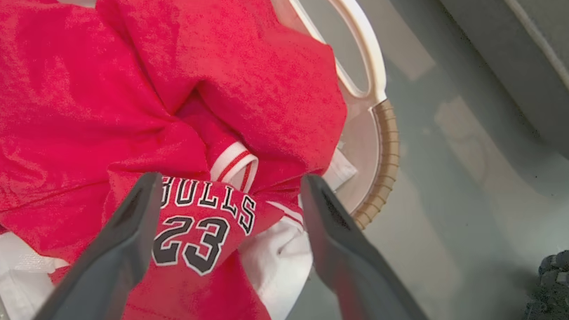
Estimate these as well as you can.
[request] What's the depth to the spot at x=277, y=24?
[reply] 21.6 cm.
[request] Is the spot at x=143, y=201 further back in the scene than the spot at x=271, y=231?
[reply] No.
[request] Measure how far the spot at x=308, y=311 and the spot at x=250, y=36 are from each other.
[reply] 28.3 cm.
